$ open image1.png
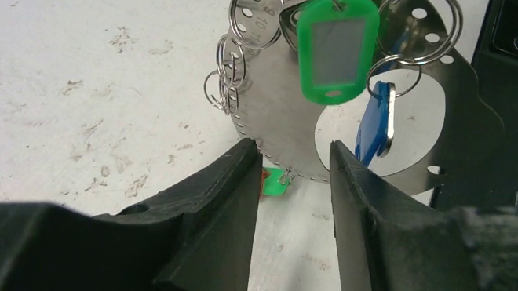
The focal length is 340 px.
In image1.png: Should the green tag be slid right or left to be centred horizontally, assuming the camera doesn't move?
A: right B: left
B
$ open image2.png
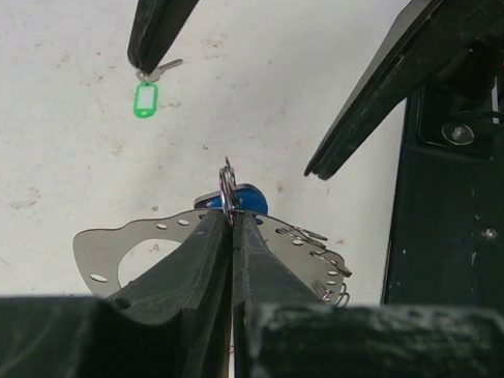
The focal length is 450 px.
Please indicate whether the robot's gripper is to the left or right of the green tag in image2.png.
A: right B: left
A
